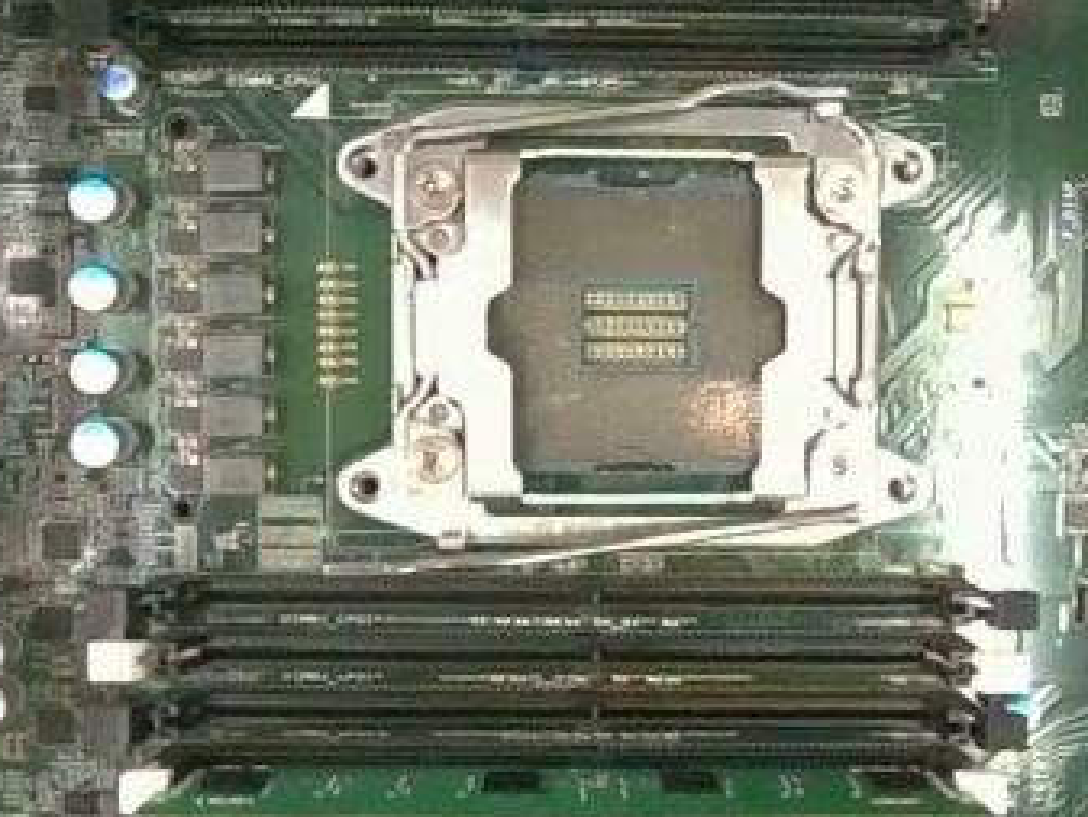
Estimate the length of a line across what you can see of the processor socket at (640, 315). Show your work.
Actual size: about 8.4 cm
Edge pixels: (397, 318), (878, 313)
Size in pixels = sqrt((878 - 397)^2 + (318 - 313)^2) = 481 px
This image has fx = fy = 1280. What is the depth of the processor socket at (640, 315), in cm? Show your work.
Distance from the camera = focal length * actual size / size in pixels = 1280 * 8.4 / 481 = 22.4 cm
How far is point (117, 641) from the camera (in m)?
0.211
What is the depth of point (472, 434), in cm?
21.9
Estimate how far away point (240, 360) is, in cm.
22.0
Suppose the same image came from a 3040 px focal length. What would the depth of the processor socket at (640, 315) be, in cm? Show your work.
Distance from the camera = focal length * actual size / size in pixels = 3040 * 8.4 / 481 = 53.1 cm
